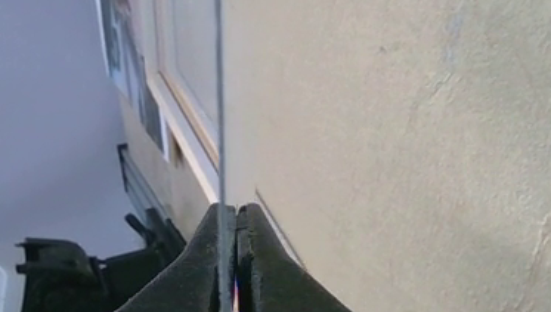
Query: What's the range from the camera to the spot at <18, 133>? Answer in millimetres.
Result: approx. 812 millimetres
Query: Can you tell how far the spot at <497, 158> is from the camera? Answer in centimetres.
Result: approx. 16.6 centimetres
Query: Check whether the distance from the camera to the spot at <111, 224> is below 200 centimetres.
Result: yes
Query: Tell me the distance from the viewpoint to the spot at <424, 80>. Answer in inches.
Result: approx. 7.4 inches
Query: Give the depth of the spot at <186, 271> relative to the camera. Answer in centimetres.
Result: approx. 9.9 centimetres
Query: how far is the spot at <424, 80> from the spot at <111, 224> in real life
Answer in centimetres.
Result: approx. 78.2 centimetres
